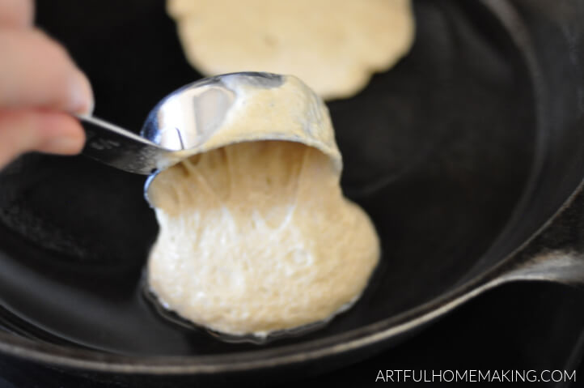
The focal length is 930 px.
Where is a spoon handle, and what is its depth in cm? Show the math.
Pixel: (120, 147)
Opposite edges: (77, 117), (159, 164)
Apparent span = sqrt((159 - 77)^2 + (164 - 117)^2) = 95 px
Actual span ≈ 2.9 cm
Distance = focal length * actual span / apparent span = 930 * 2.9 / 95 = 28.4 cm
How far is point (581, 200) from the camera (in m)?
0.308
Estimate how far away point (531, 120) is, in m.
0.416
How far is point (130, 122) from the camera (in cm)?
40.3
